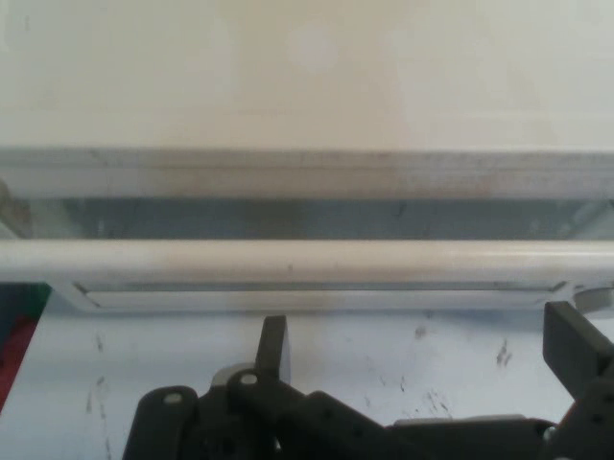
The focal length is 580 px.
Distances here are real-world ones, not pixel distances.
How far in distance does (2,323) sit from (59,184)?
0.978 ft

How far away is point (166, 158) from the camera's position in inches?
11.33

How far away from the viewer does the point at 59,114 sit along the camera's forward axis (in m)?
0.289

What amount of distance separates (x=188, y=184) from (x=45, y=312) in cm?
31.6

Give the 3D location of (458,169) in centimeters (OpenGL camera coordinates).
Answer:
(7.7, 3.1, -29.9)

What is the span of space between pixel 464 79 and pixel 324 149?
3.49 inches

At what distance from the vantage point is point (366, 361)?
1.768 feet

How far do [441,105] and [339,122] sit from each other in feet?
0.177

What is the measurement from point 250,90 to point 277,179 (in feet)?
0.155

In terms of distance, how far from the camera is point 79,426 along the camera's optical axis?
1.663 ft

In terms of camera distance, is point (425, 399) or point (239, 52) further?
point (425, 399)

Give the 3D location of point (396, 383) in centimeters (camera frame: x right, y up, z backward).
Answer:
(8.1, -14.2, -53.2)

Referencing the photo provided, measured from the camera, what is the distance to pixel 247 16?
31.9cm

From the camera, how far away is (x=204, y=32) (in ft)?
1.029

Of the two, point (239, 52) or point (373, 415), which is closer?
point (239, 52)

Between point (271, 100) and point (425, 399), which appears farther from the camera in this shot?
point (425, 399)

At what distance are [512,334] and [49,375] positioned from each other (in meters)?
0.427

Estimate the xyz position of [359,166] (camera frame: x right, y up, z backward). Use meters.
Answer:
(0.026, 0.032, -0.295)

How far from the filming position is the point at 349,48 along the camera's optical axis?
31.3 centimetres

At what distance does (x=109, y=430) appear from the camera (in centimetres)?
50.7

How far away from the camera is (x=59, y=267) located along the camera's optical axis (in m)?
0.269
